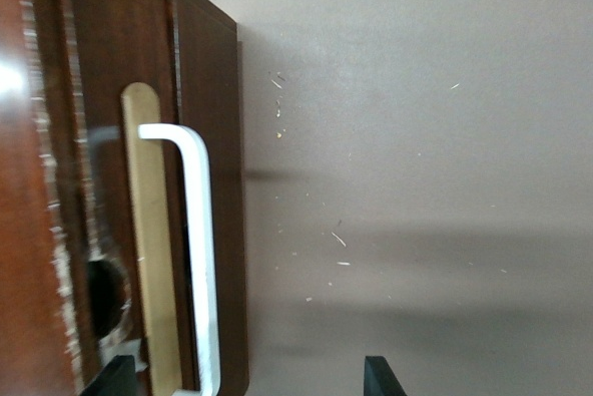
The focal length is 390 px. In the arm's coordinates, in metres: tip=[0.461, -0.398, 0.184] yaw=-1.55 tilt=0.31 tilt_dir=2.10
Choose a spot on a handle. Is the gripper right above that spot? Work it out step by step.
Handle: pixel (202, 269)
Spot straight below the gripper: (323, 242)
Error right in the picture: about -0.037 m
Error up in the picture: about 0.029 m, after correcting for the viewing angle (in raw pixels, the point is below the landing spot)
Picture right, in the arm's axes = (cos(yaw), sin(yaw)) = (cos(-1.55), sin(-1.55)) = (0.021, -1.000)
Picture up, in the arm's axes = (-sin(yaw), cos(yaw)) = (1.000, 0.021)
Move = error right * picture right + error up * picture up = -0.037 * (0.021, -1.000) + 0.029 * (1.000, 0.021) = (0.028, 0.038) m
New position = tip + move = (0.461, -0.398) + (0.028, 0.038) = (0.489, -0.360) m
Distance to move = sqrt(0.028^2 + 0.038^2) = 0.047 m
Lined up (within 0.02 m)? 0.047 >= 0.02, so no
